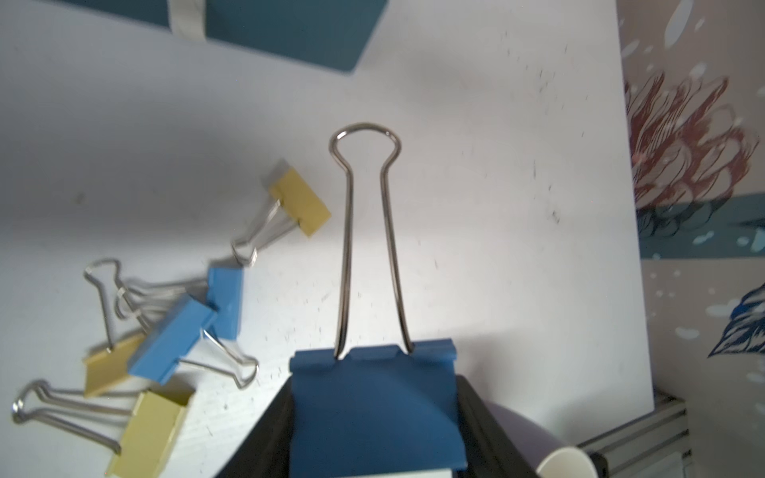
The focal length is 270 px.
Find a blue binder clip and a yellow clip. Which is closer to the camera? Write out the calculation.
Blue binder clip: pixel (375, 402), depth ≈ 8.0 cm
Yellow clip: pixel (291, 191), depth ≈ 22.6 cm
Compare the depths: 8.0 < 22.6
Answer: blue binder clip
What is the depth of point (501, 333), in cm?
31.6
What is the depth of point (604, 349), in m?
0.38
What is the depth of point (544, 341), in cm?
34.1
